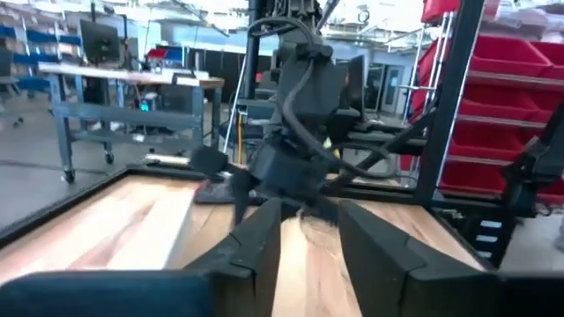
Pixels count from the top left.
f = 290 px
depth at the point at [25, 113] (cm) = 487.8
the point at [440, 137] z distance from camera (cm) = 68.6
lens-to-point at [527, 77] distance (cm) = 108.3
